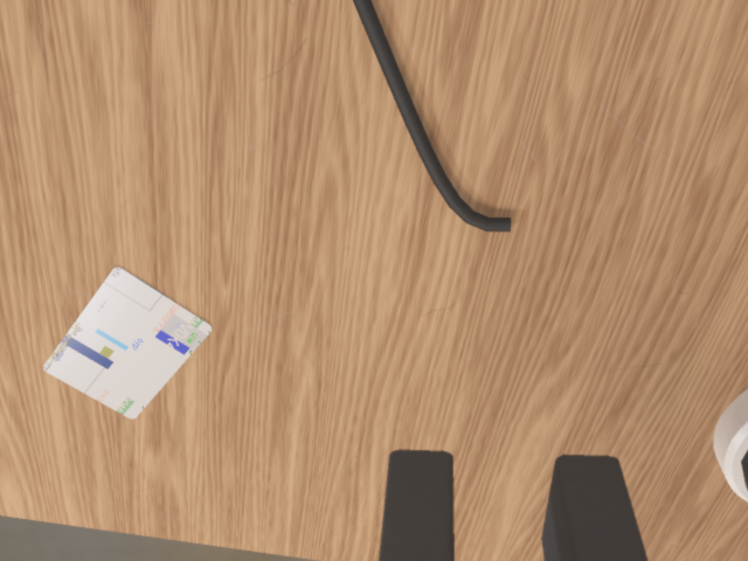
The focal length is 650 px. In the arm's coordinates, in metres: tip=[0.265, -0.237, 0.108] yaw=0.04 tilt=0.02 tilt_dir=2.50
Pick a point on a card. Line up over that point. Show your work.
Card: at (126, 344)
Spot straight below the gripper: (471, 95)
Offset right in the picture ≈ -0.169 m
Offset up in the picture ≈ -0.132 m
Picture right, in the arm's axes = (cos(yaw), sin(yaw)) = (cos(0.04), sin(0.04)) = (0.999, 0.040)
Picture up, in the arm's axes = (-sin(yaw), cos(yaw)) = (-0.040, 0.999)
Move = offset right * picture right + offset up * picture up = -0.169 * (0.999, 0.040) + (-0.132) * (-0.040, 0.999) = (-0.164, -0.139) m
New position = tip + move = (0.265, -0.237) + (-0.164, -0.139) = (0.101, -0.376) m
Distance to move = sqrt((-0.164)^2 + (-0.139)^2) = 0.215 m
Already lined up (within 0.02 m)? 0.215 >= 0.02, so no
